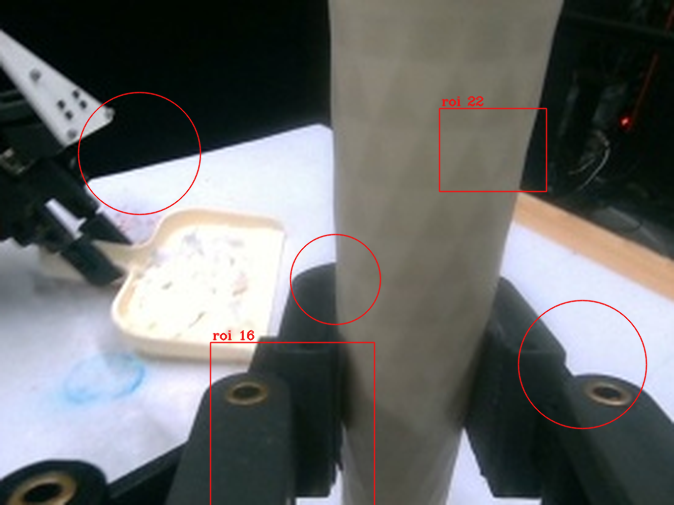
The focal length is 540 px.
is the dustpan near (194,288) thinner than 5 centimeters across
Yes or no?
No

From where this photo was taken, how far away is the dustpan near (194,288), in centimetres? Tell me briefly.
Maybe 41.8 centimeters.

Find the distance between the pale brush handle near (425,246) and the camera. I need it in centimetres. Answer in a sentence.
It's about 6.8 centimeters away.

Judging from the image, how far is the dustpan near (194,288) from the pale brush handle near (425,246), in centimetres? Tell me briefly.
Somewhere around 37.5 centimeters.

